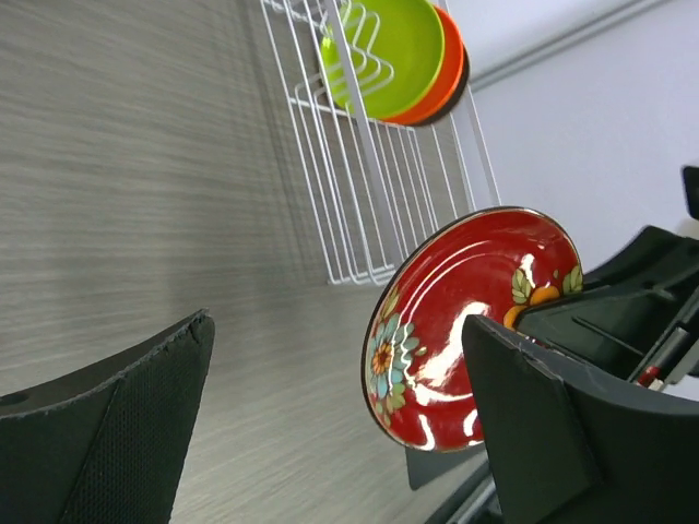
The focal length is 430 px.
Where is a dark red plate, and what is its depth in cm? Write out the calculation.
Position in the image: (500, 261)
Endpoints: (388, 433), (533, 211)
Size in pixels = sqrt((533 - 388)^2 + (433 - 211)^2) = 265 px
True size: about 15.0 cm
Distance = focal length * true size / size in pixels = 430 * 15.0 / 265 = 24.3 cm
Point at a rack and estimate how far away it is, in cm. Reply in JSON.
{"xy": [409, 182], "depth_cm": 65.5}
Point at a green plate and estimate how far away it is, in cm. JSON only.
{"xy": [409, 40], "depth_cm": 48.3}
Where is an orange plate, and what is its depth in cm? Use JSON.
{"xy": [442, 90], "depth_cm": 51.7}
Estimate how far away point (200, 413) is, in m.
0.32
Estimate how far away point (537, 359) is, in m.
0.10
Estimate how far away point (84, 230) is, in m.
0.28
